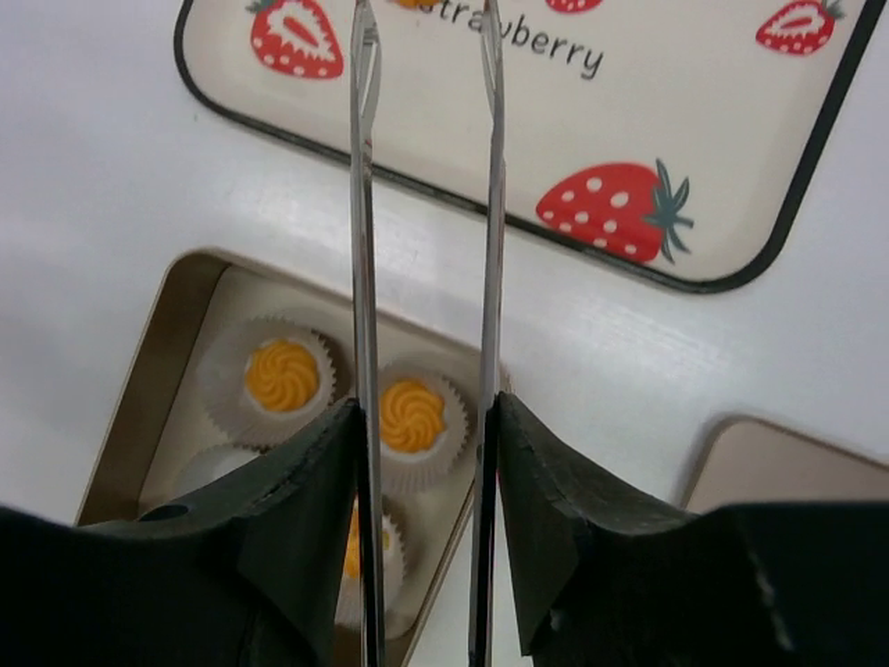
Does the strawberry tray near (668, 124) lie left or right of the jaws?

right

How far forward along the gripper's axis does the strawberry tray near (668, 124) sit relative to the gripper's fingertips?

201 mm

